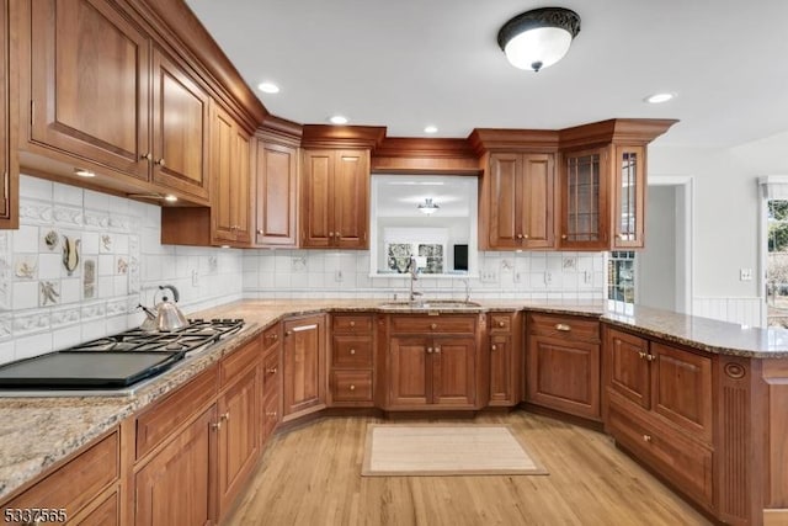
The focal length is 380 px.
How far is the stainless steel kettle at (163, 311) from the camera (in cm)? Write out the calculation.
Edge pixels: (142, 322), (189, 321)
True size ≈ 23.9 cm
Size in pixels = √((189 - 142)² + (322 - 321)²) = 47 px
Distance = focal length × true size / size in pixels = 380 × 23.9 / 47 = 193.2 cm
